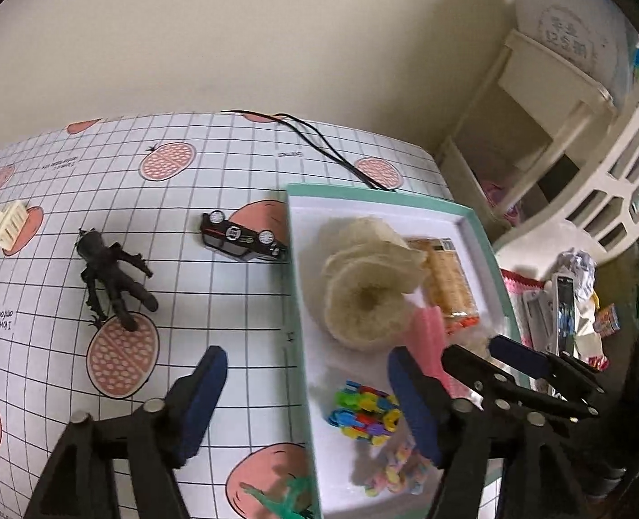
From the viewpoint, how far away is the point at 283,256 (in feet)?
0.782

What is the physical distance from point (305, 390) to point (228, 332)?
0.071 metres

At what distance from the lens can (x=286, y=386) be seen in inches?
7.32

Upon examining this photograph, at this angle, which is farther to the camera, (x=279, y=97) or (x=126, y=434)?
(x=279, y=97)

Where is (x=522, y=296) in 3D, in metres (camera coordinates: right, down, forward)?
(0.293, 0.046, 0.319)

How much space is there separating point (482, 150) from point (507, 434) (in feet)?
1.924

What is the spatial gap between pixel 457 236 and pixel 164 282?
12.72 inches

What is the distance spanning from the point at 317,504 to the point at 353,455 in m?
0.050

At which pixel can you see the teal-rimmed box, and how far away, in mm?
(379, 196), 278 mm

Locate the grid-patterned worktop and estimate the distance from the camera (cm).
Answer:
(226, 172), 27.8 cm

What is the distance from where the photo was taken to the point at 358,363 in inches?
8.10

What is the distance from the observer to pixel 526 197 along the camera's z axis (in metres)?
0.566

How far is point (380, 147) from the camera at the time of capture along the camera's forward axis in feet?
1.253

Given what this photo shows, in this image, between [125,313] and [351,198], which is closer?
[125,313]

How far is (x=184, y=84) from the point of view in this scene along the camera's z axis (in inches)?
13.45

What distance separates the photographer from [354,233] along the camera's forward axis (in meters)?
0.229

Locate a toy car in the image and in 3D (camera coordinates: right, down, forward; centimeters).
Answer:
(242, 238), at (-5.9, -1.7, 20.7)

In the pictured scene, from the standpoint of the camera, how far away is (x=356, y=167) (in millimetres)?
329

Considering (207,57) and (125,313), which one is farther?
(207,57)

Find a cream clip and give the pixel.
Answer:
[10, 224]

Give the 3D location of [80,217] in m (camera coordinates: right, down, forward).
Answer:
(-0.243, -0.049, 0.203)
